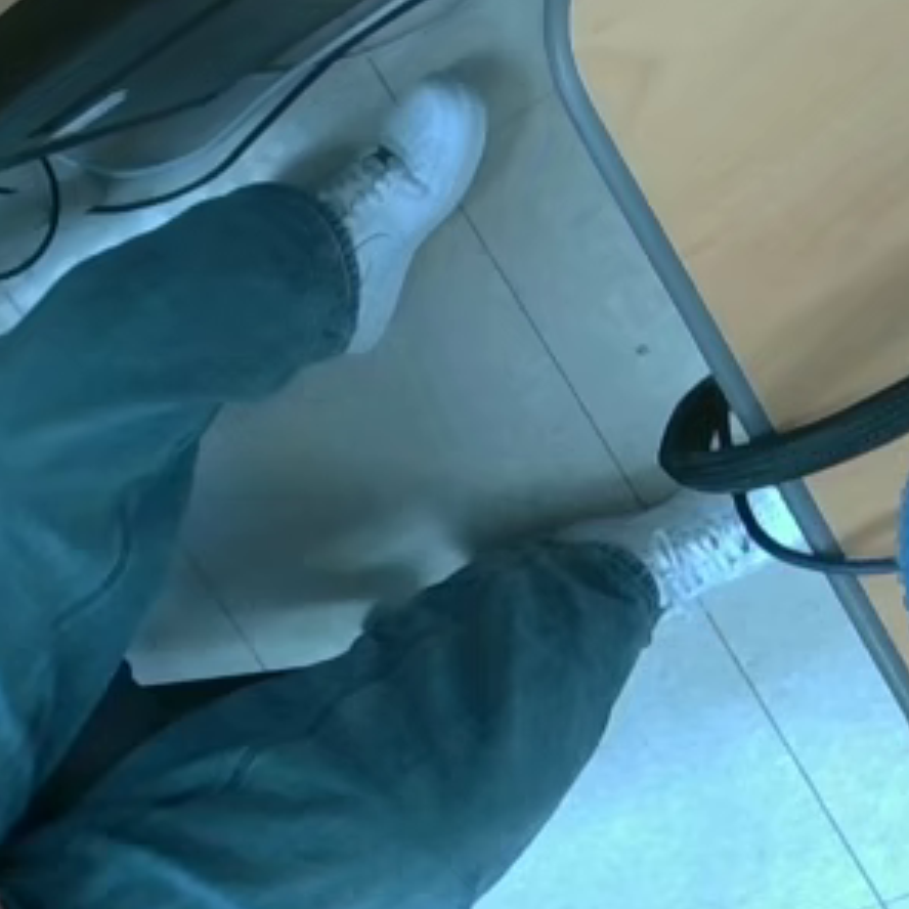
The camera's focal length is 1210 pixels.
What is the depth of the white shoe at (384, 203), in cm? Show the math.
Physical span ≈ 9.6 cm
Edge pixels: (339, 177), (431, 231)
Span in the image = sqrt((431 - 339)^2 + (231 - 177)^2) = 107 px
Depth = focal length * physical span / span in the image = 1210 * 9.6 / 107 = 108.6 cm
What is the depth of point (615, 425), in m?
1.18
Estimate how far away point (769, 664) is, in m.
1.19
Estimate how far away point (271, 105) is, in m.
1.15
